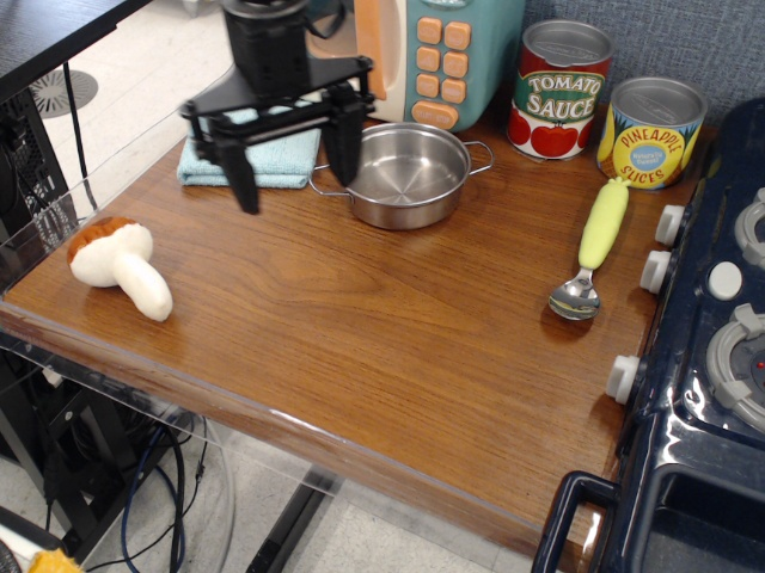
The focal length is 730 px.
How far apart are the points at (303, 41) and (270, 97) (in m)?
0.032
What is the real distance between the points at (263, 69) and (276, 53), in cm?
1.0
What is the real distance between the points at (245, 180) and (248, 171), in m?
0.006
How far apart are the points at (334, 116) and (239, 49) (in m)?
0.060
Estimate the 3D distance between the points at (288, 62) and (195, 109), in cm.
5.1
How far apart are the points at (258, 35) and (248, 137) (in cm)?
5.8
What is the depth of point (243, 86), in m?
0.368
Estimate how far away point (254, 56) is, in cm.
34.0
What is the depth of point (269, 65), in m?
0.345
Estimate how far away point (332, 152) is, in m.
0.414
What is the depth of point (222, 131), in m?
0.365
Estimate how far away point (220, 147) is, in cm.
36.1
